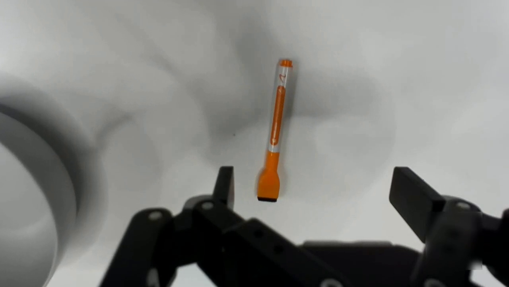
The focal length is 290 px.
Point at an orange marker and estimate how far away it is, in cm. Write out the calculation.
Pixel: (269, 177)
Endpoints: (267, 201), (282, 59)
Span in the image = sqrt((282 - 267)^2 + (201 - 59)^2) = 143 px
Physical span: about 11.9 cm
Distance = focal length * physical span / span in the image = 290 * 11.9 / 143 = 24.1 cm
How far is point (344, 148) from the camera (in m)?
0.26
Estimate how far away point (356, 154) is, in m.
0.26
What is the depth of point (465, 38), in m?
0.23
